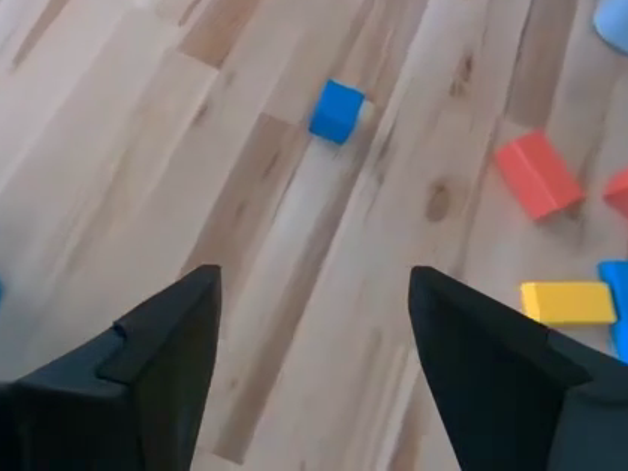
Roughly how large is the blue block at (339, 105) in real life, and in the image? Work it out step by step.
Physical span ≈ 3.9 cm
Endpoints: (327, 138), (346, 87)
Apparent span = √((346 - 327)² + (138 - 87)²) = 54 px
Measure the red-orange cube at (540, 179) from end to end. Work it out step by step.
Physical span ≈ 6.0 cm
Endpoints: (514, 141), (560, 209)
Apparent span = √((560 - 514)² + (209 - 141)²) = 82 px
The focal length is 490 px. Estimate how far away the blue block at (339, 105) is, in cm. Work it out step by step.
Depth = focal length · physical span / apparent span = 490 · 3.9 / 54 = 35.4 cm
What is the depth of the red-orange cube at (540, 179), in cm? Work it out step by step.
Depth = focal length · physical span / apparent span = 490 · 6.0 / 82 = 35.9 cm
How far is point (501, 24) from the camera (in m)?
0.435
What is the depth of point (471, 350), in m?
0.082
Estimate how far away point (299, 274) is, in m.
0.343
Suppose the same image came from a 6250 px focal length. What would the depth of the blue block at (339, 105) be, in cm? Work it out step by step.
Depth = focal length · physical span / apparent span = 6250 · 3.9 / 54 = 451.4 cm
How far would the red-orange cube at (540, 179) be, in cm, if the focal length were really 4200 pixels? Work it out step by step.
Depth = focal length · physical span / apparent span = 4200 · 6.0 / 82 = 307.3 cm
